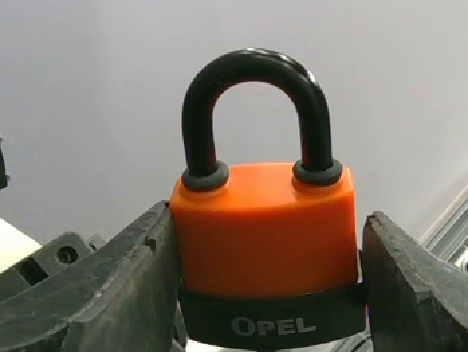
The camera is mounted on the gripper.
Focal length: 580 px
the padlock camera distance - 122 mm.
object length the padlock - 65 mm.
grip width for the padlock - 40 mm.
